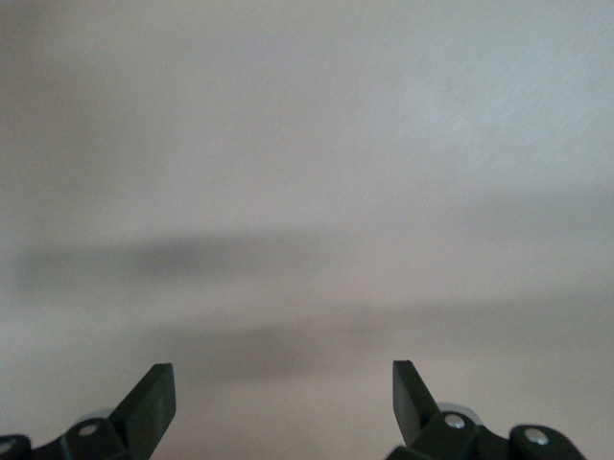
Report the point-to-point distance between the point at (106, 97) and the point at (563, 350). Use inches. Digits only. 14.0
Tell me the distance between the camera and the point at (563, 350). Use inches. Digits only. 9.8
Depth reading at the point at (106, 97), in inches? Digits only. 9.9
How far from the camera would you say the point at (336, 183) is, in inches? Digits only. 9.7
Kindly provide the distance between the point at (267, 153) and the point at (336, 183). Use inches. Digits only. 2.0
